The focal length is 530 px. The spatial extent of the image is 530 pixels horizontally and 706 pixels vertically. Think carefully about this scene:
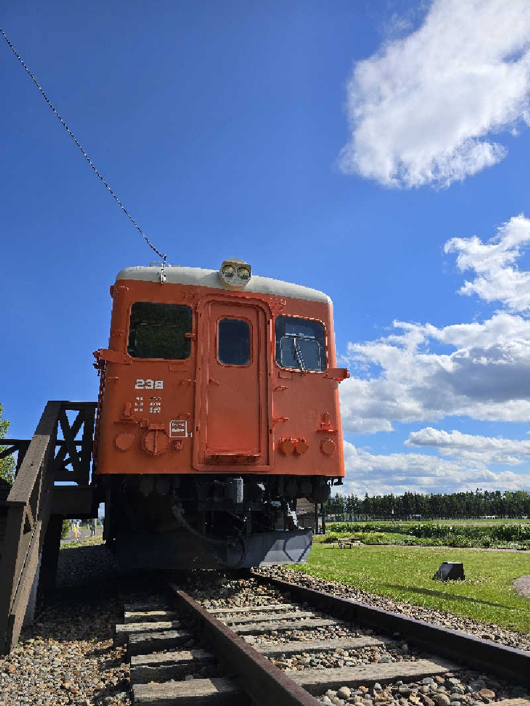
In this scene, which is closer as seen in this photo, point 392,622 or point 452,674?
point 452,674

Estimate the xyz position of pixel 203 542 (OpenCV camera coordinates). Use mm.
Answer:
(-784, 2394, 6750)

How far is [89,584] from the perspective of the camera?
9219mm

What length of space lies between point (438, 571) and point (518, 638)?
5.03 m

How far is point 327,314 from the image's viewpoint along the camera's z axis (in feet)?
26.0

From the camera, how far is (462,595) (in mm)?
7801

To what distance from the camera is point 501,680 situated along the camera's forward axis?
331cm

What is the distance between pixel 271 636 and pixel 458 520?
6973 cm

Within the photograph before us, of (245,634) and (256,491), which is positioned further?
(256,491)

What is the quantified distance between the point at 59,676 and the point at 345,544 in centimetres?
1825

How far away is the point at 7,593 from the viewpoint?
4.66m

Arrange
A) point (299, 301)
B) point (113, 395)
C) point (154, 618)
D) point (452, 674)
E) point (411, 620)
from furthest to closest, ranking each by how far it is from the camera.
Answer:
point (299, 301) > point (113, 395) > point (154, 618) > point (411, 620) > point (452, 674)

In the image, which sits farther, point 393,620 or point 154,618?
point 154,618

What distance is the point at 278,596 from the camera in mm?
6562

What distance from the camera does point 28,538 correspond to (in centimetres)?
539

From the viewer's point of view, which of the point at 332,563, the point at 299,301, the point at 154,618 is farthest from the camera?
the point at 332,563

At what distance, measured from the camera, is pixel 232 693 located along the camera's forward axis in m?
3.04

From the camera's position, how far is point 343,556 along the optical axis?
15.5 metres

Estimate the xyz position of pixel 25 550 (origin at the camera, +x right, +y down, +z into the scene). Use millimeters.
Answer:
(-2363, 1951, 5262)

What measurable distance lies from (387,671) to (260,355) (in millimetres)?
4378

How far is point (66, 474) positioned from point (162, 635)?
14.1 feet

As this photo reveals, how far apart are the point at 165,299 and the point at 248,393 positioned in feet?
5.41

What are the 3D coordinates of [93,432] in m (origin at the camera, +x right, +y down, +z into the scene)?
(-2.82, 1.30, 8.74)
